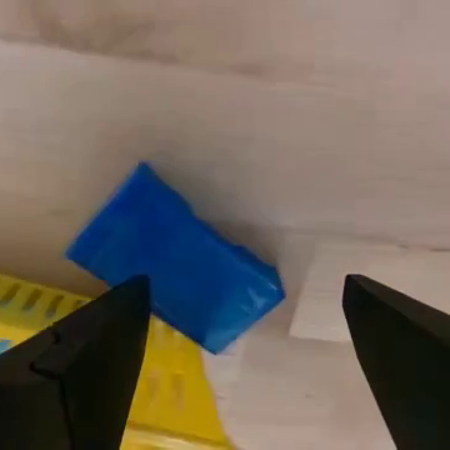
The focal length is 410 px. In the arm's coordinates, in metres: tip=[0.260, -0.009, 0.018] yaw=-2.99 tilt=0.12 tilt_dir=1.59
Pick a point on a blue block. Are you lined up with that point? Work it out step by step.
Blue block: pixel (180, 268)
Spot straight below the gripper: (251, 265)
Error right in the picture ≈ -0.021 m
Error up in the picture ≈ 0.000 m
Picture right, in the arm's axes = (cos(yaw), sin(yaw)) = (cos(-2.99), sin(-2.99)) = (-0.989, -0.151)
Picture up, in the arm's axes = (-sin(yaw), cos(yaw)) = (0.151, -0.989)
Move = error right * picture right + error up * picture up = -0.021 * (-0.989, -0.151) + 0.000 * (0.151, -0.989) = (0.021, 0.003) m
Goal = tip + move = (0.260, -0.009) + (0.021, 0.003) = (0.281, -0.006) m
Length of the move = sqrt(0.021^2 + 0.003^2) = 0.021 m
Lined up (within 0.02 m)? 0.021 >= 0.02, so no
